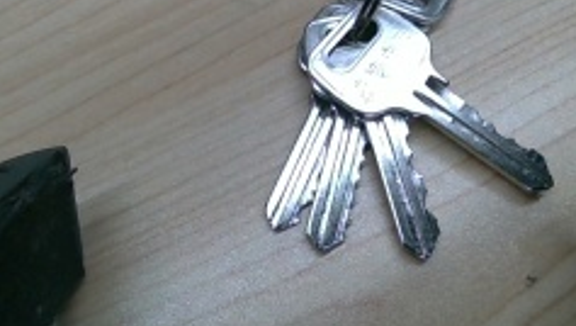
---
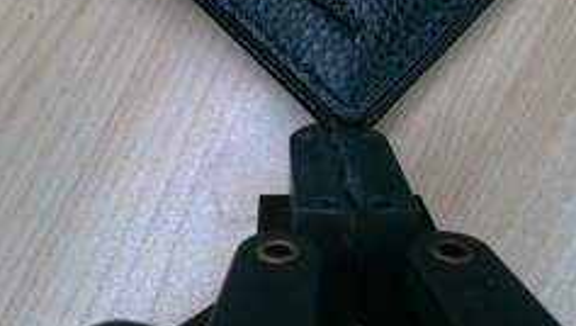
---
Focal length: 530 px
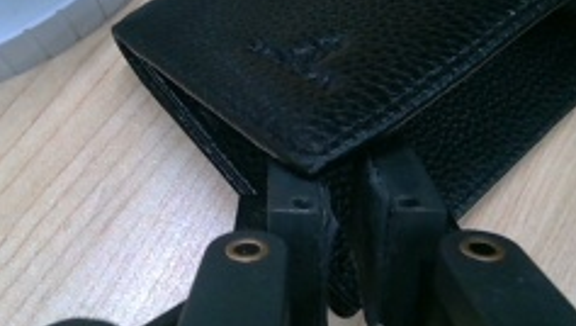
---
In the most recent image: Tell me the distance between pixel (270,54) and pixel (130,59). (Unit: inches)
1.9
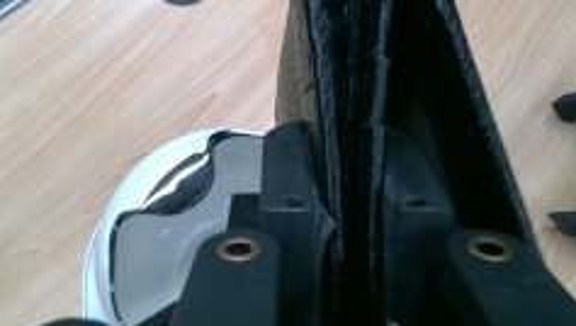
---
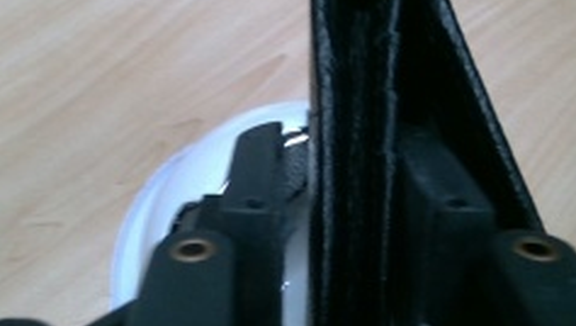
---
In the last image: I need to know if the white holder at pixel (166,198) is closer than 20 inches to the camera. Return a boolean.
True
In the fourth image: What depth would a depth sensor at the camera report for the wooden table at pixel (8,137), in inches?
15.4
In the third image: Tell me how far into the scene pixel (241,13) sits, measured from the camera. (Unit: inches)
4.2
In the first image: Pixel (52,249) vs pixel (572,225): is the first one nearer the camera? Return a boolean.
True
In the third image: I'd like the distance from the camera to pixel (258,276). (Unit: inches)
2.7
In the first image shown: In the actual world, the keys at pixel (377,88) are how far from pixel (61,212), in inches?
2.5
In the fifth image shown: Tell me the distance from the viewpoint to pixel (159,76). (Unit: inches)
13.1
